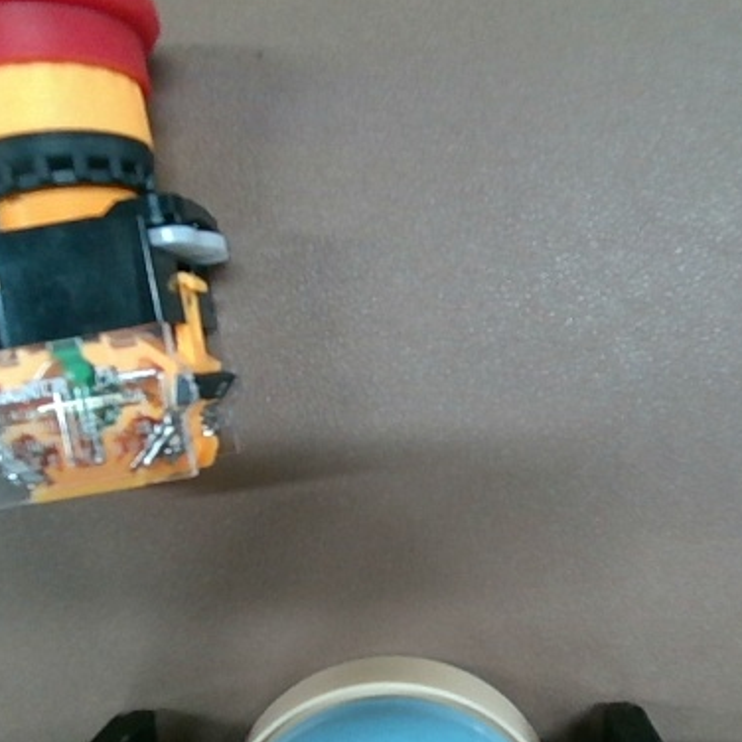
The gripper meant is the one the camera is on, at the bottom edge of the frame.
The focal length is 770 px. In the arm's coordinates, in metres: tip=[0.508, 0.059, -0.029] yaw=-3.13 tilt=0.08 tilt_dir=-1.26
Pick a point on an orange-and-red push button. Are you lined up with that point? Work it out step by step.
Orange-and-red push button: pixel (66, 265)
Spot straight below the gripper: (376, 723)
Gap right in the picture ≈ -0.038 m
Gap up in the picture ≈ 0.088 m
Picture right, in the arm's axes = (cos(yaw), sin(yaw)) = (cos(-3.13), sin(-3.13)) = (-1.000, -0.012)
Picture up, in the arm's axes = (-sin(yaw), cos(yaw)) = (0.012, -1.000)
Move = gap right * picture right + gap up * picture up = -0.038 * (-1.000, -0.012) + 0.088 * (0.012, -1.000) = (0.039, -0.088) m
New position = tip + move = (0.508, 0.059) + (0.039, -0.088) = (0.547, -0.029) m
Length of the move = sqrt(0.039^2 + (-0.088)^2) = 0.096 m
Lined up (within 0.02 m)? 0.096 >= 0.02, so no
